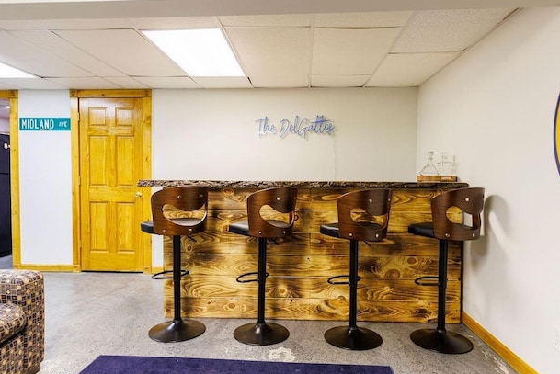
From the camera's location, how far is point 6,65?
3689mm

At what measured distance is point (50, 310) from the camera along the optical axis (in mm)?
3268

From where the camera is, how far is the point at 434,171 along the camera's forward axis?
3624mm

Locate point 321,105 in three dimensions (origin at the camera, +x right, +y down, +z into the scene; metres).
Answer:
(0.55, -1.09, 4.47)

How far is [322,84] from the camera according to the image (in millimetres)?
4244

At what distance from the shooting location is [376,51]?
3.14 meters

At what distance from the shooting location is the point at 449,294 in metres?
2.94

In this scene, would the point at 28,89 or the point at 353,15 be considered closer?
the point at 353,15

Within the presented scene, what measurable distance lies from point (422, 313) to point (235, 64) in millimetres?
3074

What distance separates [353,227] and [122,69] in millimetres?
3087

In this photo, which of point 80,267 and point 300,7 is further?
point 80,267

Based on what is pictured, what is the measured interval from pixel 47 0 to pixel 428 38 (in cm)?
277

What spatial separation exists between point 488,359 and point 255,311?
6.08 ft

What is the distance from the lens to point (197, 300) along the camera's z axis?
3.04 metres

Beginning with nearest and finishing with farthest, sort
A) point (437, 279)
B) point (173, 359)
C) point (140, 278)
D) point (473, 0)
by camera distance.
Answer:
point (473, 0), point (173, 359), point (437, 279), point (140, 278)

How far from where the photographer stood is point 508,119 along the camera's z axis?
2423 millimetres

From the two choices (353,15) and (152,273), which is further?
(152,273)

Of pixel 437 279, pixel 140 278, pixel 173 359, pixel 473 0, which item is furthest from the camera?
pixel 140 278

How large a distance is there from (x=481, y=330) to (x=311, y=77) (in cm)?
305

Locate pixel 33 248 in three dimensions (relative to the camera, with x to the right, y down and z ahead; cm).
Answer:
(-344, 86, 470)

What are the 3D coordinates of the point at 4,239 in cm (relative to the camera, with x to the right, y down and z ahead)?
(-452, 86, 552)

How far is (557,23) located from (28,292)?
3.59 m

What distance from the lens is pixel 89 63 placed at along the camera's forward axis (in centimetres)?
357
